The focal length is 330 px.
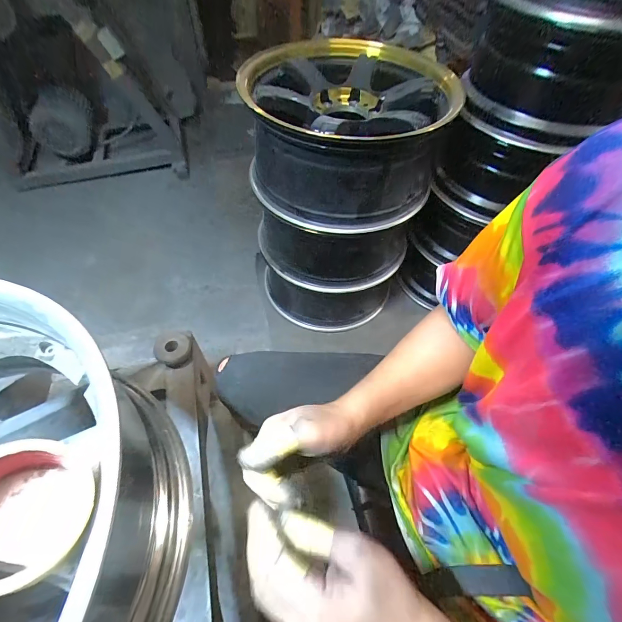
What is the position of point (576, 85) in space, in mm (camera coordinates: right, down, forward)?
(511, -432, 625)

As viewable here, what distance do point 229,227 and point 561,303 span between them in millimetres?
1259

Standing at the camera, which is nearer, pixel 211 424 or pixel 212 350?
pixel 211 424

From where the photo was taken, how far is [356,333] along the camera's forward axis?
1.097 metres

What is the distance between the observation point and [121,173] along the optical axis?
140.0 centimetres

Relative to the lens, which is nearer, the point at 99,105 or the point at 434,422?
the point at 434,422

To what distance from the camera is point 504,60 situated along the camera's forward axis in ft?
2.171

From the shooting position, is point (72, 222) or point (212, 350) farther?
point (72, 222)

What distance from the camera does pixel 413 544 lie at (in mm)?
386

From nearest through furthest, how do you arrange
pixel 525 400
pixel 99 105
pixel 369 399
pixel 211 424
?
pixel 525 400 < pixel 369 399 < pixel 211 424 < pixel 99 105

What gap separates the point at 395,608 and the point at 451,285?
1.008 ft

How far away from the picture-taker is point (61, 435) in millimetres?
563

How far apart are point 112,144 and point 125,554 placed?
1.622m

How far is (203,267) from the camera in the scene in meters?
1.206

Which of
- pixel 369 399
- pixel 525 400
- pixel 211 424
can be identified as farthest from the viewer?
pixel 211 424

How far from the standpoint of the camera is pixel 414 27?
997 millimetres

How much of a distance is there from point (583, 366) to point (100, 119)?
5.884ft

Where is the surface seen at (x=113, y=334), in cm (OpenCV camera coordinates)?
(-62.1, 7.5, 102.4)

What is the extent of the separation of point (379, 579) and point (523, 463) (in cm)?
16.0

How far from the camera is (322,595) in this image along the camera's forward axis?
0.218 metres

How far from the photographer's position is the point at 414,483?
1.308 feet

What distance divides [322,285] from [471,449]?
2.011ft

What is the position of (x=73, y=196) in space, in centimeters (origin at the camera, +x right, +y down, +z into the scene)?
(-101.3, -48.9, 138.9)
